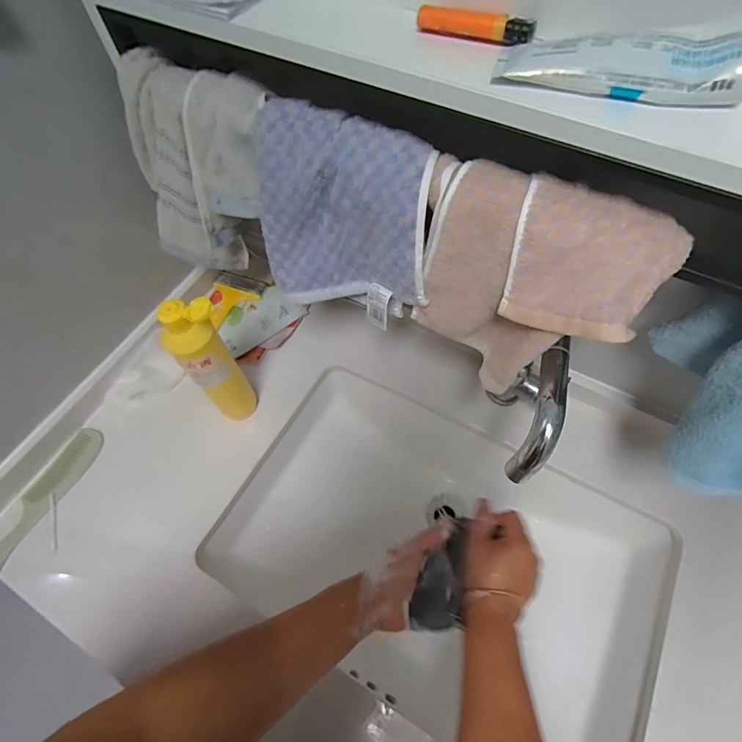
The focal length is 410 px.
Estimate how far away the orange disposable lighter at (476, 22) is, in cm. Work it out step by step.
Edge pixels: (416, 15), (534, 34)
Physical size ~ 8.2 cm
Size in the image = sqrt((534 - 416)**2 + (34 - 15)**2) = 120 px
Depth = focal length * physical size / size in the image = 410 * 8.2 / 120 = 28.0 cm
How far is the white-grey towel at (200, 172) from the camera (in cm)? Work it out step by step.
Edge pixels: (194, 70), (194, 264)
Physical size ~ 21.8 cm
Size in the image = 264 - 70 = 194 px
Depth = focal length * physical size / size in the image = 410 * 21.8 / 194 = 46.1 cm
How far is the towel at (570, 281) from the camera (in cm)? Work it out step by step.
Edge pixels: (432, 174), (689, 254)
Physical size ~ 22.9 cm
Size in the image = sqrt((689 - 432)**2 + (254 - 174)**2) = 269 px
Depth = focal length * physical size / size in the image = 410 * 22.9 / 269 = 34.9 cm
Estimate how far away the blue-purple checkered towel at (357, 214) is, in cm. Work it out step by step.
Edge pixels: (301, 100), (303, 304)
Physical size ~ 19.3 cm
Size in the image = sqrt((303 - 301)**2 + (304 - 100)**2) = 204 px
Depth = focal length * physical size / size in the image = 410 * 19.3 / 204 = 38.8 cm
